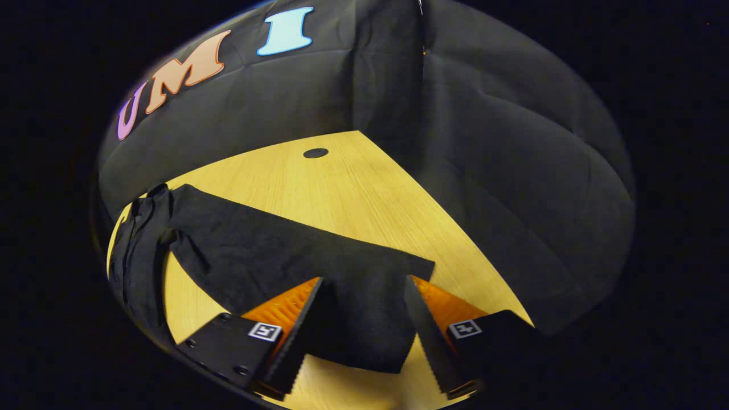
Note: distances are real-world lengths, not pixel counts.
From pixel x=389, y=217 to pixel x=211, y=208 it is 12.1in.
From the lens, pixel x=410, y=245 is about 8.3in away.
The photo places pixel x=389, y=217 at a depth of 9.7in.
